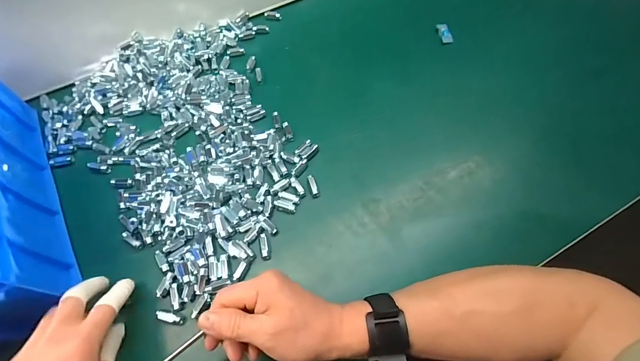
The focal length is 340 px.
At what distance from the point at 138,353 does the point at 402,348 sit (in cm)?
27.7

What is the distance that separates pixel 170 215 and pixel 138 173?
9.0cm

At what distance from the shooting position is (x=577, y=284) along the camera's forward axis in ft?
0.964

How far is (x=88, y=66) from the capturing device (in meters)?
0.528

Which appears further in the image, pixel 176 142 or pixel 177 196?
pixel 176 142

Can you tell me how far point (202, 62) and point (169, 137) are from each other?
0.147m

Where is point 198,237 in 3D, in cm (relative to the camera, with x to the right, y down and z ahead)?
(-14.2, 6.7, 39.4)

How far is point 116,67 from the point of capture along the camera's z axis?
51.1 cm

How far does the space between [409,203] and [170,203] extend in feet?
0.962

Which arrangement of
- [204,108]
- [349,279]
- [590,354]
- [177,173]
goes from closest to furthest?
[590,354] → [349,279] → [177,173] → [204,108]

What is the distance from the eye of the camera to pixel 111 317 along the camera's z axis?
31.3 centimetres

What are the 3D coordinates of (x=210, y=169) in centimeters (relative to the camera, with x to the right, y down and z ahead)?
(-13.6, -1.4, 42.0)

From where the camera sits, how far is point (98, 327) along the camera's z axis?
0.973 feet

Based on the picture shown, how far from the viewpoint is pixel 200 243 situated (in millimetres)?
393

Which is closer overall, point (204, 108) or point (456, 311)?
point (456, 311)

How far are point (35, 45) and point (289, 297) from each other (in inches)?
20.99

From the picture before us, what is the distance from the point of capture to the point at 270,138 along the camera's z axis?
461mm

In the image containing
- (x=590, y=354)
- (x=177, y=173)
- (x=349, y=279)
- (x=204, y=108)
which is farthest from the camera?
(x=204, y=108)

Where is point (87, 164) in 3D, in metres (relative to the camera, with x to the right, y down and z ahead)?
(-0.310, -0.022, 0.451)

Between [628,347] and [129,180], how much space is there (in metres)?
0.526

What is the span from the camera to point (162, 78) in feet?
1.669

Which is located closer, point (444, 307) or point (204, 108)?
point (444, 307)

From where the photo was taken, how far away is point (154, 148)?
1.512 feet
